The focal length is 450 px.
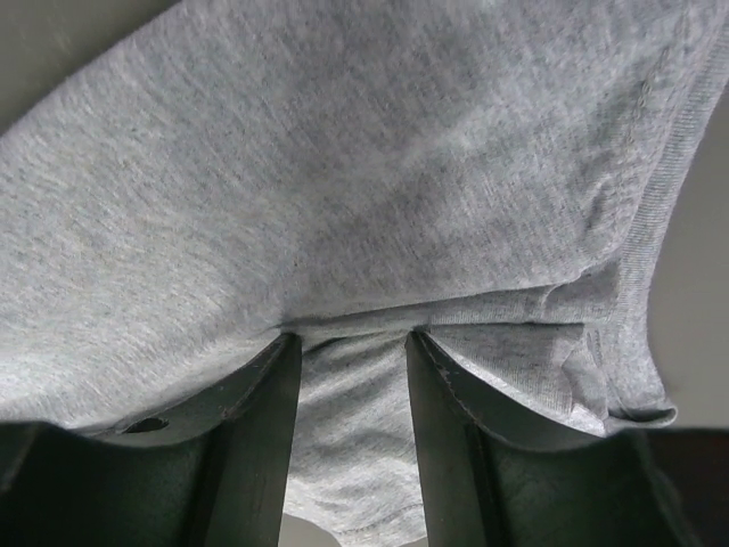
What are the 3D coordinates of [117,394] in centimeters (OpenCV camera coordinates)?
(-9.0, 4.3, 16.2)

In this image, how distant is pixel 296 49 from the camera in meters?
0.09

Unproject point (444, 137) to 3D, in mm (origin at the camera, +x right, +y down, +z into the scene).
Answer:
(19, -33, 105)

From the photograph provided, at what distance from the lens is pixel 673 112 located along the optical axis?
0.10 m

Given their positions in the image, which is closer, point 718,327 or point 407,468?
point 718,327

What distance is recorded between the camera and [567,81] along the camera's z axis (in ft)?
0.32

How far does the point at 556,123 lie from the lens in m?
0.10

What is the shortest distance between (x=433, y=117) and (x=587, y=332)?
0.09m

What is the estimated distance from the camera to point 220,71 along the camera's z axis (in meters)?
0.09

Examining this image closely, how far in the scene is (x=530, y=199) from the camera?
115 millimetres

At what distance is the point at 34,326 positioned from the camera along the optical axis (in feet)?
0.45

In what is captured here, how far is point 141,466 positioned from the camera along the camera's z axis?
44mm

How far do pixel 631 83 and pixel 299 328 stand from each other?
10.9cm

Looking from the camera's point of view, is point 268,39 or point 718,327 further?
point 718,327

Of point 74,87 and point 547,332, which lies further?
point 547,332

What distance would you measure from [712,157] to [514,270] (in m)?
0.05

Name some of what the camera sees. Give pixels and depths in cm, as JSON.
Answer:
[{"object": "grey cloth", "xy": [342, 172], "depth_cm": 11.1}]

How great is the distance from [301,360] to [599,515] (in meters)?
0.11
